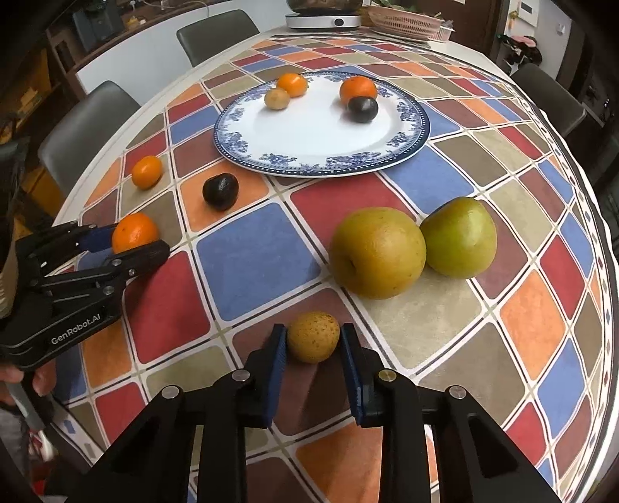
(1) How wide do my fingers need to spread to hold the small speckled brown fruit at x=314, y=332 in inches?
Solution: 1.0 inches
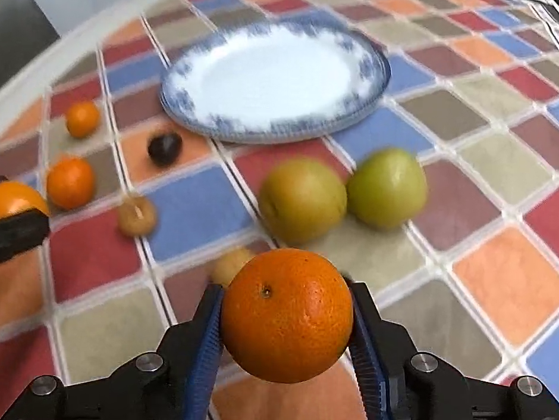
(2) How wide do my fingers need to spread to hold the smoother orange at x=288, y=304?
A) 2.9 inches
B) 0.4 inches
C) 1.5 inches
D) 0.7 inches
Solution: C
